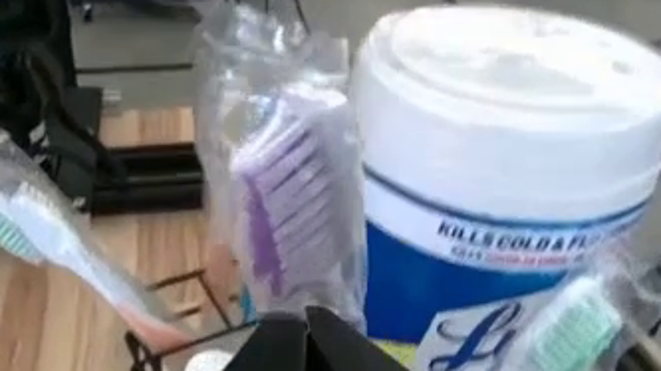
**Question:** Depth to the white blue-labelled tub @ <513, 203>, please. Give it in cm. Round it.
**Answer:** 20 cm

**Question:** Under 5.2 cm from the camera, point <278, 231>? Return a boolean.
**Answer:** false

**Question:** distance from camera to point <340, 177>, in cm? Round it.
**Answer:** 10 cm

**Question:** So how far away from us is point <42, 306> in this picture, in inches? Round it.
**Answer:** 16 in

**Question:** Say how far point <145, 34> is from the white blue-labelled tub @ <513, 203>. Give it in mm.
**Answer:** 3050 mm

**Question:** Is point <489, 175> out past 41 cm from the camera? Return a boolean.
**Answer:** false

